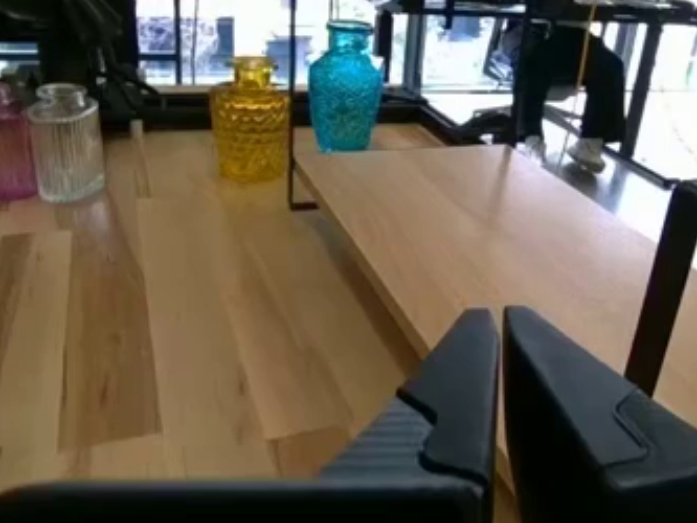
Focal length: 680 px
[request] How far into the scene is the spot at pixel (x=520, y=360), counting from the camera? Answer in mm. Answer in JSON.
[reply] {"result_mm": 85}
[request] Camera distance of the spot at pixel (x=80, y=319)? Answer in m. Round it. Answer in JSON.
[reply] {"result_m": 0.42}
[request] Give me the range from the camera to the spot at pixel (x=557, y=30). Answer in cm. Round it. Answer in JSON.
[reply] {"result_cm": 277}
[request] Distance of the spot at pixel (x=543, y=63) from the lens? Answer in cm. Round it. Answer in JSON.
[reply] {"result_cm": 289}
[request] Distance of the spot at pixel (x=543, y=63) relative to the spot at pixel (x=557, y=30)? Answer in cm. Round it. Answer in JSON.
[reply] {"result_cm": 16}
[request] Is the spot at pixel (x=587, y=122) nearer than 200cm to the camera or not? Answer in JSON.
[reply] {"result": false}
